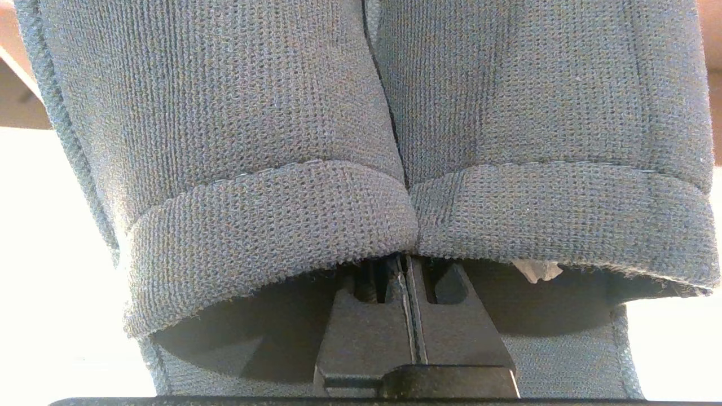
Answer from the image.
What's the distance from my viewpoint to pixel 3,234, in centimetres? 80.3cm.
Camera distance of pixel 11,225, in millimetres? 810mm.
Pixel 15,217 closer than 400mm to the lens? No.
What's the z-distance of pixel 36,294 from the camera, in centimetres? 75.0cm.
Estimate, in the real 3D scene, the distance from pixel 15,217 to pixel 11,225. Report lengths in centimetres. 2.0cm.
